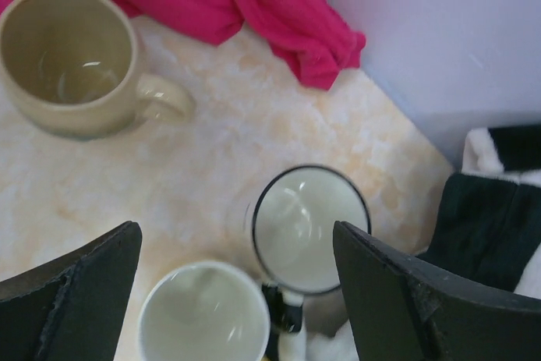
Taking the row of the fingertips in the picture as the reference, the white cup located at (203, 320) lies below it.
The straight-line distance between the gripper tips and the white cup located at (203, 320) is 18 centimetres.
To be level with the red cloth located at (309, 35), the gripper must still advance 21 centimetres.
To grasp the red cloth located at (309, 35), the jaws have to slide right.
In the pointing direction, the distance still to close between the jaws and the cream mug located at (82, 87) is 18 centimetres.
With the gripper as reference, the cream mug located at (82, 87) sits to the left.
